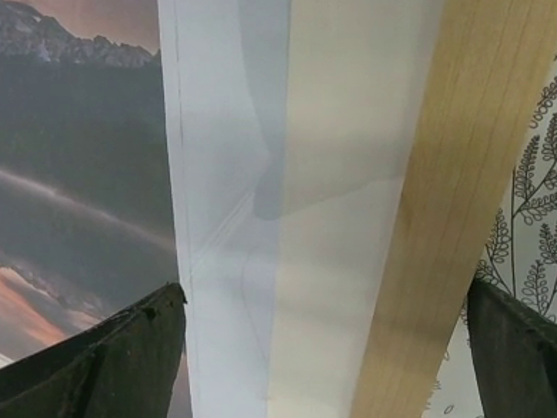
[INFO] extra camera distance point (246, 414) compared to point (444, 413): 4.8 centimetres
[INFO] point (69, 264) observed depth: 22.3 centimetres
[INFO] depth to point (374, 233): 14.5 centimetres
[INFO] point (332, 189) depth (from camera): 14.3 centimetres
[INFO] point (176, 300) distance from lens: 14.2 centimetres
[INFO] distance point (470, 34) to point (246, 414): 17.6 centimetres
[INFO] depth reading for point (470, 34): 10.2 centimetres
